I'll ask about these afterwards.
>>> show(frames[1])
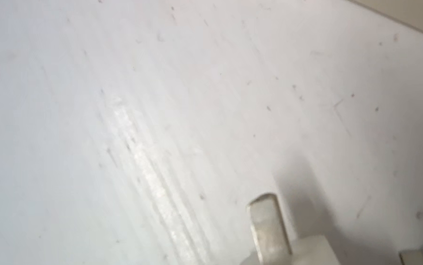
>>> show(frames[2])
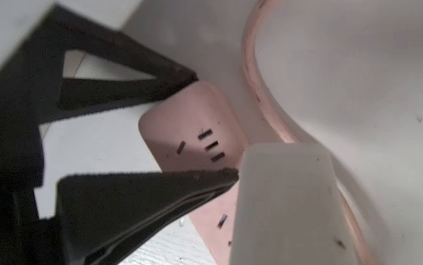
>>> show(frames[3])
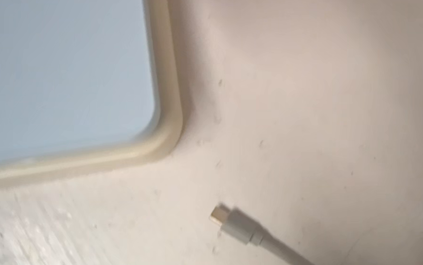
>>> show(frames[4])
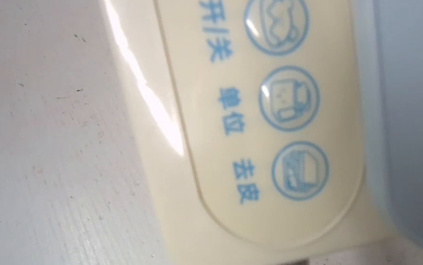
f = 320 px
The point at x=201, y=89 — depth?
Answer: 0.064 m
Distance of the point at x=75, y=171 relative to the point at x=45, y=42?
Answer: 0.096 m
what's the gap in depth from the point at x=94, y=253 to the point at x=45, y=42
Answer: 0.047 m
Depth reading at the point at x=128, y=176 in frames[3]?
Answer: 0.172 m
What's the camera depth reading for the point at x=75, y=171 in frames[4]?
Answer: 0.244 m
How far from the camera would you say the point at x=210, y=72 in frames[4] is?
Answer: 0.063 m
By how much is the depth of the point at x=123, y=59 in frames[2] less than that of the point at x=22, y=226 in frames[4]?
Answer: 0.084 m
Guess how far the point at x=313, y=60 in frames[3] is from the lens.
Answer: 0.172 m
